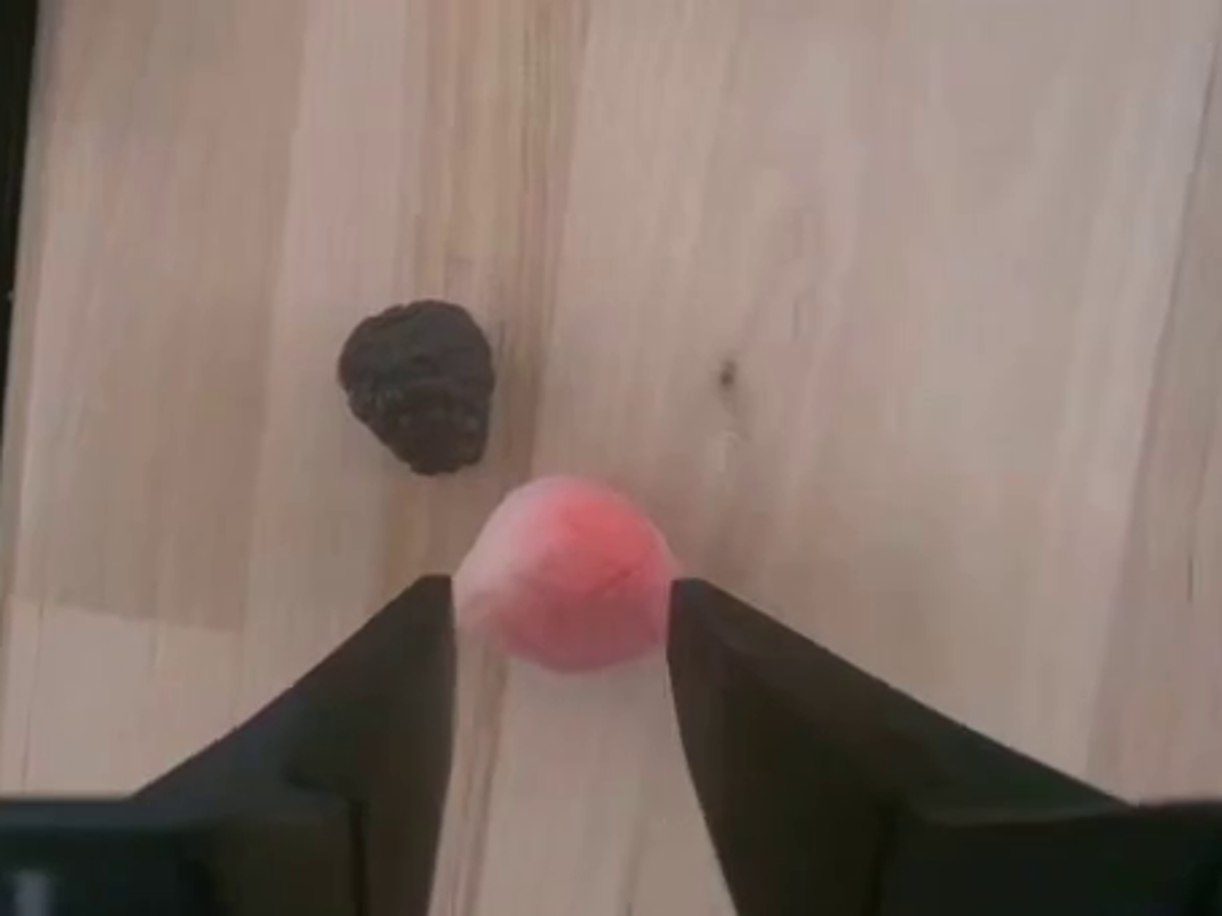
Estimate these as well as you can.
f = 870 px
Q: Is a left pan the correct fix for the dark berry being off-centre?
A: yes
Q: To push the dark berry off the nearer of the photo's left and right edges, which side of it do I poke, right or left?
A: right
